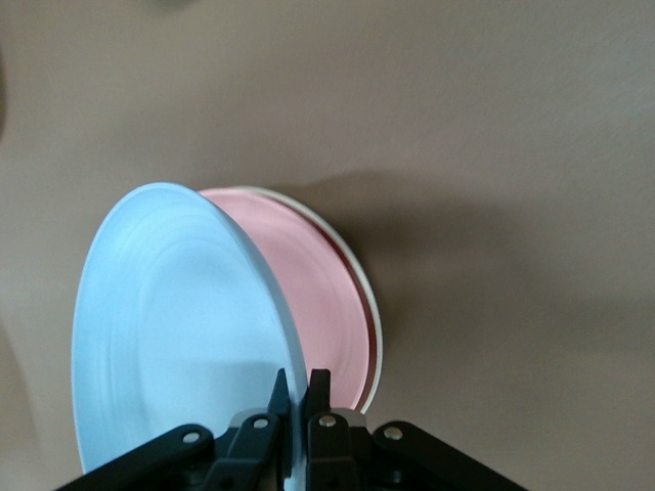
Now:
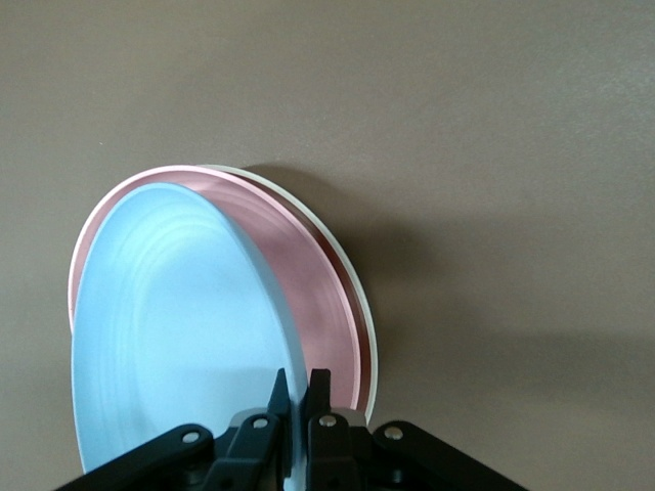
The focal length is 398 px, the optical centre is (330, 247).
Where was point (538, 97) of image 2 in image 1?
[503, 133]
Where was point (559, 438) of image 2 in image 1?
[526, 398]
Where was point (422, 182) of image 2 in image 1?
[415, 198]
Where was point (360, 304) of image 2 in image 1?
[368, 295]
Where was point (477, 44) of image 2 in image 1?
[455, 91]
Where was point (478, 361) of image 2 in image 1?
[462, 339]
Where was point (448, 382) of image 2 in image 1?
[440, 356]
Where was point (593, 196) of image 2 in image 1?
[546, 210]
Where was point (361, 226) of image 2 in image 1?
[368, 233]
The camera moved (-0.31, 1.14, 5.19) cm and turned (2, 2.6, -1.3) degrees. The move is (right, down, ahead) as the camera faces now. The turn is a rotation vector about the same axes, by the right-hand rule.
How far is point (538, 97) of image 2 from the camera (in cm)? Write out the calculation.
Same point in image 1: (503, 133)
Lens distortion: small
With the camera's turn undone = (503, 133) rotated by (-2, -2.6, 1.3) degrees = (483, 153)
Parallax in y = 153 - 97 = 56 px
Pixels from centre = 153 - 247 = -94 px
Depth = (focal length × move down - pixels from centre × move ahead) / parallax = (398 × 1.14 - (-94) × 5.19) / 56 = (453.72 - (-487.86)) / 56 = 941.58 / 56 = 16.8 cm
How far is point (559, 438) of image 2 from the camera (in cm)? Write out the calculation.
Same point in image 1: (526, 398)
Lens distortion: small
With the camera's turn undone = (526, 398) rotated by (-2, -2.6, 1.3) degrees = (503, 415)
Parallax in x = 503 - 559 = -56 px
Pixels from centre = 503 - 330 = 173 px
Depth = (focal length × move right - pixels from centre × move ahead) / parallax = (398 × (-0.31) - 173 × 5.19) / (-56) = (-123.38 - 897.87) / (-56) = -1021.25 / (-56) = 18.2 cm
